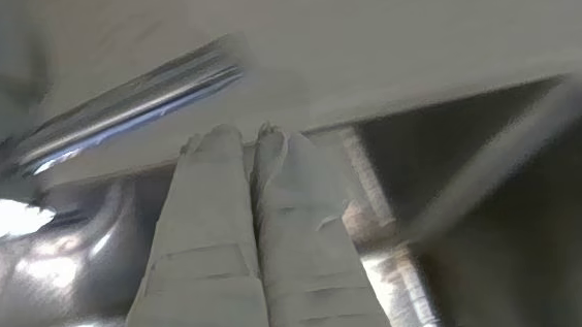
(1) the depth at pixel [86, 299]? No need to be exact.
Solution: about 15 in
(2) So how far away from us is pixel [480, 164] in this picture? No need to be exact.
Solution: about 14 in
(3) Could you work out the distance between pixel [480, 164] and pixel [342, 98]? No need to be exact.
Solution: about 5 in
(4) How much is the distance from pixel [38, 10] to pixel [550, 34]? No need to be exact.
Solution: about 8 in
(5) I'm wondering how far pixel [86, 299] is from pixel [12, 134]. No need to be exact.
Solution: about 9 in
